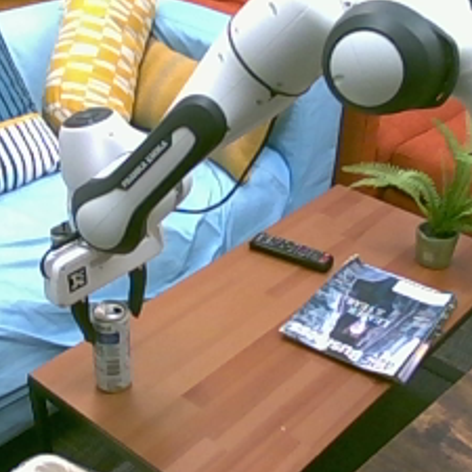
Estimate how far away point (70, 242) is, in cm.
113.6
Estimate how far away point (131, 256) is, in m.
1.213
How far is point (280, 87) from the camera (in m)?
0.878
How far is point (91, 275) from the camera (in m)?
1.172
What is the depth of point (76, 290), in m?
1.163
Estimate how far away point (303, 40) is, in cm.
82.9
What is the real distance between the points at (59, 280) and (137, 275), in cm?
15.2
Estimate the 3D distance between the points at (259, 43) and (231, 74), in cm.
4.6
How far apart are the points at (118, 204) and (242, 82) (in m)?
0.204
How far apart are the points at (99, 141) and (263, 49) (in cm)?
28.7
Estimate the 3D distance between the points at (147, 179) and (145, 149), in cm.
3.4
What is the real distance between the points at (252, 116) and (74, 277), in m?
0.380
